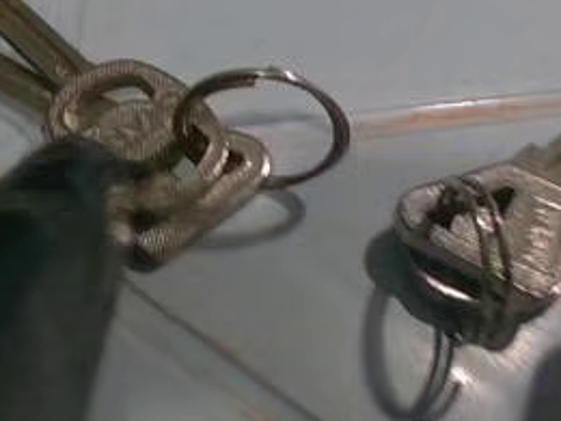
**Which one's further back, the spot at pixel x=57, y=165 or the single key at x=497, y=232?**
single key at x=497, y=232

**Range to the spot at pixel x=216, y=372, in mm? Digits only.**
107

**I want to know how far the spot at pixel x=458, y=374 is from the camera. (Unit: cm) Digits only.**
11.0

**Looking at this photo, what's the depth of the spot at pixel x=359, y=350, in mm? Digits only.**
111

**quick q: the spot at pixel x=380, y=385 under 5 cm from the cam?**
nope

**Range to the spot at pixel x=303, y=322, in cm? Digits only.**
11.2

